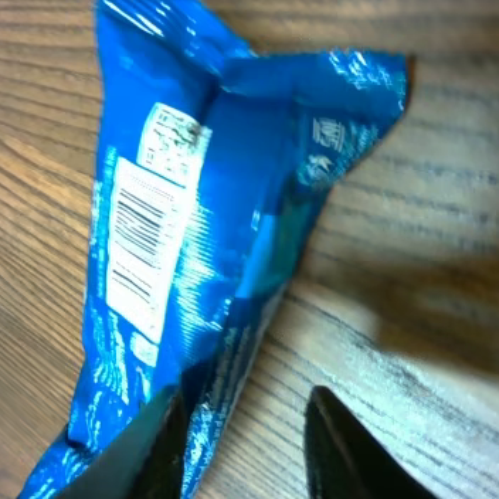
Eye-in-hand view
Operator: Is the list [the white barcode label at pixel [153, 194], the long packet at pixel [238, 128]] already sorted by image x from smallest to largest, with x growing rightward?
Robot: Yes
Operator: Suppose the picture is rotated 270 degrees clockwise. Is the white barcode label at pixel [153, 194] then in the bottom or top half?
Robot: Bottom
